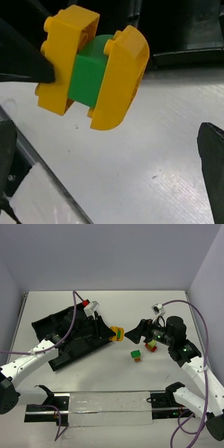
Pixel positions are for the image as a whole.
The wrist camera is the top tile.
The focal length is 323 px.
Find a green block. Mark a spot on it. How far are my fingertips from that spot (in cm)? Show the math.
Where the fingertips would meet: at (105, 127), depth: about 14.9 cm
Green block: at (88, 75), depth: about 18.4 cm
Forward = object depth - fingertip depth = 18.4 - 14.9 = 3.5 cm
Right of the fingertips: about -1.1 cm
Down from the fingertips: about -2.5 cm
Distance = sqrt(forward^2 + right^2 + down^2) = sqrt(3.5^2 + (-1.1)^2 + (-2.5)^2) = 4.4 cm
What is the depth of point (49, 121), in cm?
56.7
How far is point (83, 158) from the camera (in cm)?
49.5
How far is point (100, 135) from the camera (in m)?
0.489
